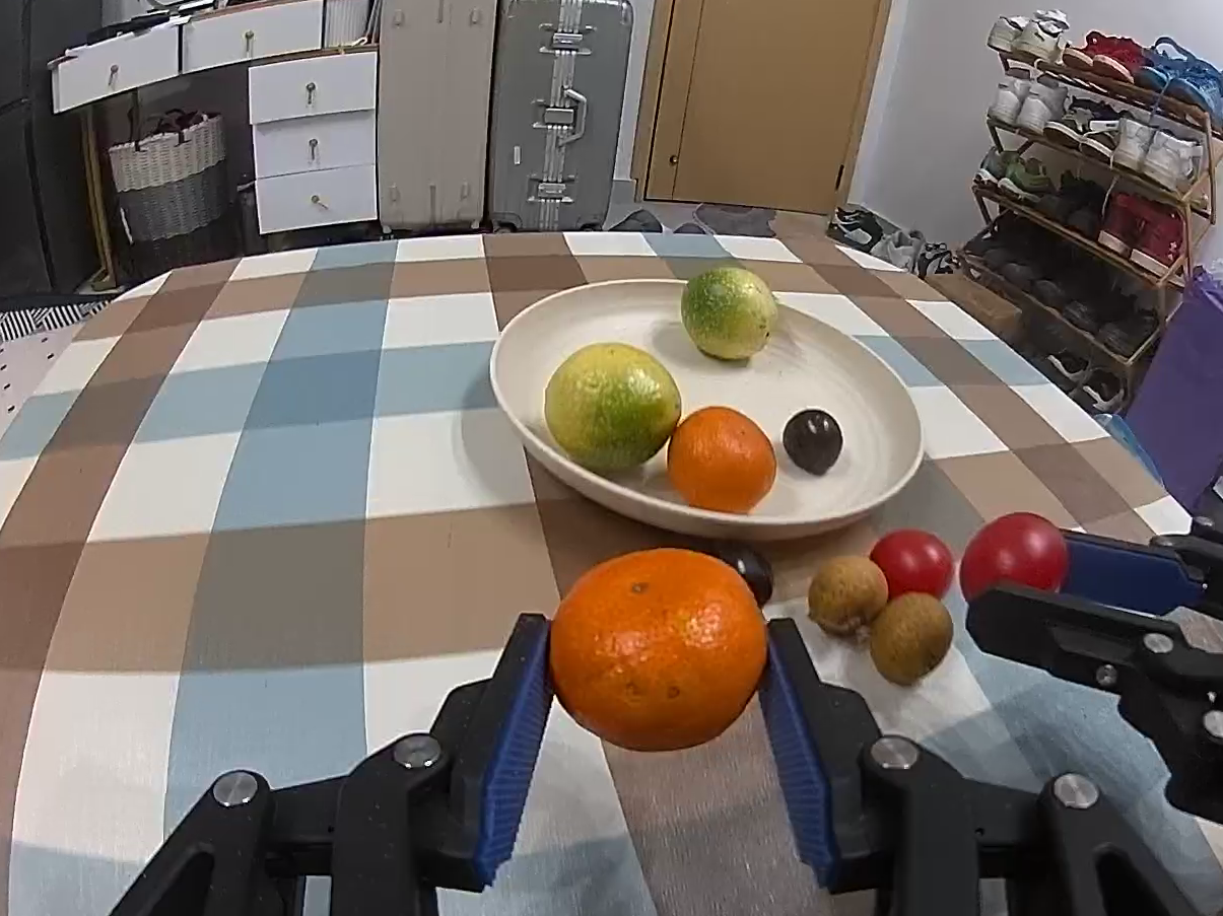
> For the dark plum to reach the shoe rack near 1089,159, which vertical direction in the image does it need to move?
Up
> State whether the shoe rack near 1089,159 lies to the right or left of the dark plum as seen in the image.
Right
> Is the shoe rack near 1089,159 closer to the camera than the dark plum? Answer closer if so, farther if not.
Farther
> Is the dark plum more than 10 mm in width? Return a boolean.
True
